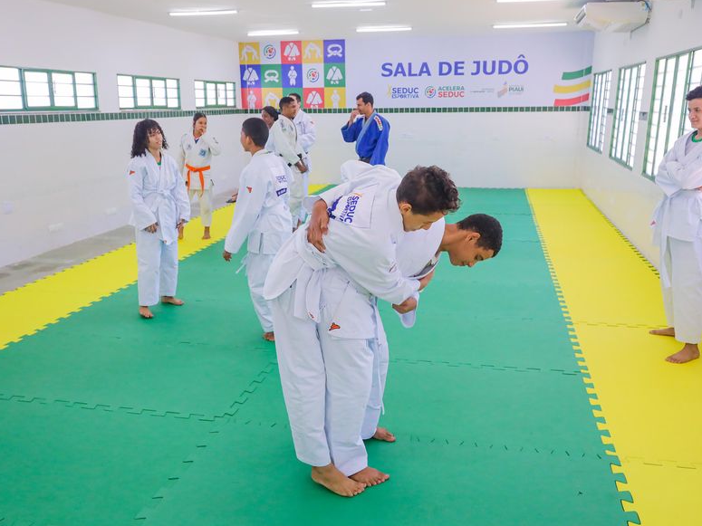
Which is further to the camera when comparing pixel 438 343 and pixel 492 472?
pixel 438 343

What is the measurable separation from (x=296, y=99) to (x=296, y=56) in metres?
5.95

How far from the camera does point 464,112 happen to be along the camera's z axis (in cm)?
1256

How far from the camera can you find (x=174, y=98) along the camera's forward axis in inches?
421

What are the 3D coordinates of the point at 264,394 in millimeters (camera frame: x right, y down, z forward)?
(-538, 824, 3761)

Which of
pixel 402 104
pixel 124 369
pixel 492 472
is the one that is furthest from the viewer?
pixel 402 104

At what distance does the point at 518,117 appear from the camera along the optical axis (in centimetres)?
1235

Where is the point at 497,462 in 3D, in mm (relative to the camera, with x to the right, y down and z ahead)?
(746, 1013, 3029)

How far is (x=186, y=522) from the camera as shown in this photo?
2615 mm

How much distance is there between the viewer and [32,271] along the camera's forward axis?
660 centimetres

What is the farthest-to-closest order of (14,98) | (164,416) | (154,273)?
1. (14,98)
2. (154,273)
3. (164,416)

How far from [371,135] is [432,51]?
5736 millimetres

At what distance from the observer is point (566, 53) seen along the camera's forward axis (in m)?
11.8

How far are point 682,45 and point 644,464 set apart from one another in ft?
15.9

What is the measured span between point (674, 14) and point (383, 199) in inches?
228

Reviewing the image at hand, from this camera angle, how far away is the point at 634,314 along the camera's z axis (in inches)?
203

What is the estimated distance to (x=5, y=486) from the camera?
2.86 metres

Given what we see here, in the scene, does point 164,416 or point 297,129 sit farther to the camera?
point 297,129

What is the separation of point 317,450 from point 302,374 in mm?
389

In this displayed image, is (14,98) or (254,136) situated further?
(14,98)

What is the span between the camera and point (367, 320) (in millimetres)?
2569

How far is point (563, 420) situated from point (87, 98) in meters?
7.61

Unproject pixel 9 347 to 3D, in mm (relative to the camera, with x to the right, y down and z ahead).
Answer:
(-2541, 628, 4499)
